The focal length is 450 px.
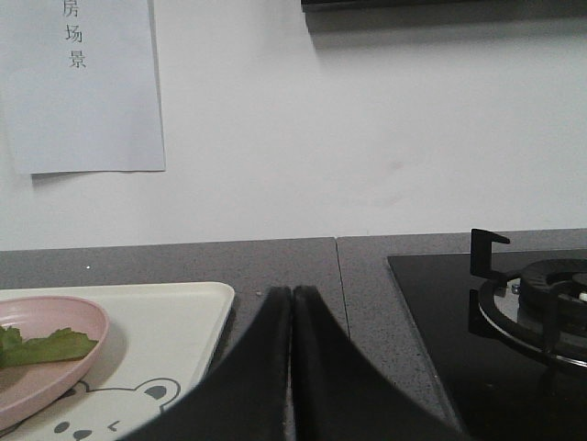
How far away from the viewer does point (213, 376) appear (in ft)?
0.247

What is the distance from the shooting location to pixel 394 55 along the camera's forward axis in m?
0.614

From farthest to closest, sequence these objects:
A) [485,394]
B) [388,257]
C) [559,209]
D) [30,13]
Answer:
[559,209] → [30,13] → [388,257] → [485,394]

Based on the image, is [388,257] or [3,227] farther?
[3,227]

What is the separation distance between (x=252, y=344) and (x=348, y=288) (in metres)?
0.419

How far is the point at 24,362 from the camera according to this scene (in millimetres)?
363

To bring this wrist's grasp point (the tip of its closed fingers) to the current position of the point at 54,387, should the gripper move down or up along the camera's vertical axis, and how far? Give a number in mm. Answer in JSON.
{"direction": "down", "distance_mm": 91}

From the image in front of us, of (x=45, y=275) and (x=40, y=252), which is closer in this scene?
(x=45, y=275)

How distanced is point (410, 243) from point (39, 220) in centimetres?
54.7

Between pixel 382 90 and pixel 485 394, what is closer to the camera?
pixel 485 394

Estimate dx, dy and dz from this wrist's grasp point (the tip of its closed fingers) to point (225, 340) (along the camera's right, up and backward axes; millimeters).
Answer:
(-62, -90, -283)

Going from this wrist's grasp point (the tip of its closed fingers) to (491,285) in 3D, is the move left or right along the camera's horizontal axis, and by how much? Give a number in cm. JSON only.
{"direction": "right", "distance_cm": 19.3}

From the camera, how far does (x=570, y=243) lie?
60.0 cm

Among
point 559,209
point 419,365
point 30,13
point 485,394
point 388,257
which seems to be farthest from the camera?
point 559,209

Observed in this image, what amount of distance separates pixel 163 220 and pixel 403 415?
652 mm

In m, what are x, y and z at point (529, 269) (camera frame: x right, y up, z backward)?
(0.217, -0.060, -0.424)

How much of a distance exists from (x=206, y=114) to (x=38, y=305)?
32.5 cm

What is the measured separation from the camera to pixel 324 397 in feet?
0.227

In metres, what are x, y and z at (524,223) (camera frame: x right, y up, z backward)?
(0.330, -0.028, -0.662)

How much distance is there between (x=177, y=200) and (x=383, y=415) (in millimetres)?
637

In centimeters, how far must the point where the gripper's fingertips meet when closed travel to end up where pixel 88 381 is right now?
29.7

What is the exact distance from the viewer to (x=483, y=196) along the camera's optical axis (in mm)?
655

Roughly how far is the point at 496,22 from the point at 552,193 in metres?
0.249

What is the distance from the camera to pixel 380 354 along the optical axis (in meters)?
0.370

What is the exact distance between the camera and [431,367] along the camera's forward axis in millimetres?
350

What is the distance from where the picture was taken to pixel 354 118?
0.635m

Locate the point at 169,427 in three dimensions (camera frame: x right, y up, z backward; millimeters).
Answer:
(-16, -29, -60)
